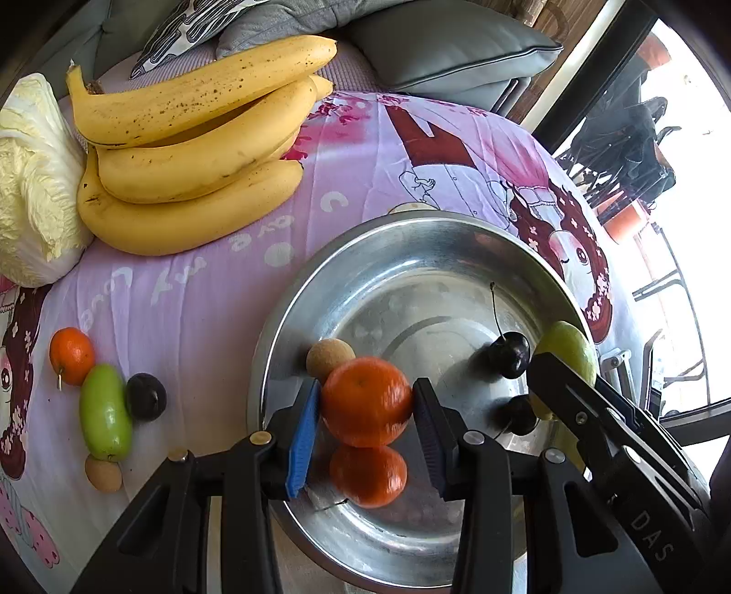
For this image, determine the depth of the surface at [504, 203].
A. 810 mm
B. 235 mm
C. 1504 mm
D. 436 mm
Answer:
B
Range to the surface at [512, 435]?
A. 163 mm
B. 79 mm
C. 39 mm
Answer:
A
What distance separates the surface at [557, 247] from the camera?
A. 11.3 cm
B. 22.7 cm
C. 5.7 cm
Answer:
B
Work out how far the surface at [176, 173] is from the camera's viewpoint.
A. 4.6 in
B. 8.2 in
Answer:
A
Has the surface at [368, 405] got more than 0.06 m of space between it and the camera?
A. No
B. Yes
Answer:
B
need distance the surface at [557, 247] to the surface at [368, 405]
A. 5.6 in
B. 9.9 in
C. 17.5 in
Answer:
B
